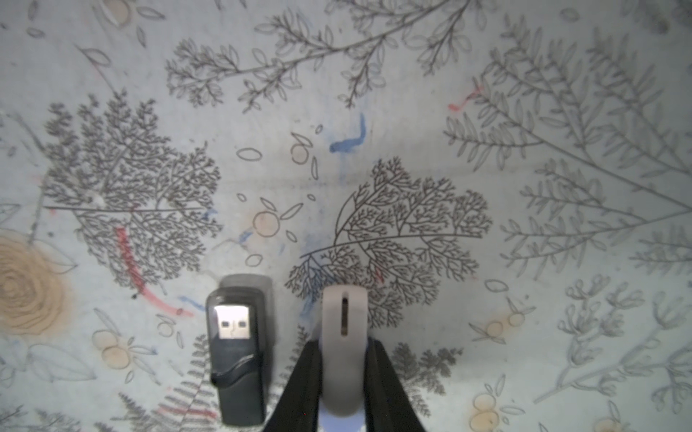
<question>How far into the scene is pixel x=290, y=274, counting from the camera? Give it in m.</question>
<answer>0.090</answer>
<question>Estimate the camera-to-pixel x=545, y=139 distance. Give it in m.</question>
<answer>0.080</answer>
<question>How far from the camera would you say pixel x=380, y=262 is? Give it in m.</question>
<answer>0.089</answer>
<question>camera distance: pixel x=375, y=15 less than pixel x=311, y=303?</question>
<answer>Yes</answer>
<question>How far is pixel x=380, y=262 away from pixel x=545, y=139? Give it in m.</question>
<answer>0.067</answer>
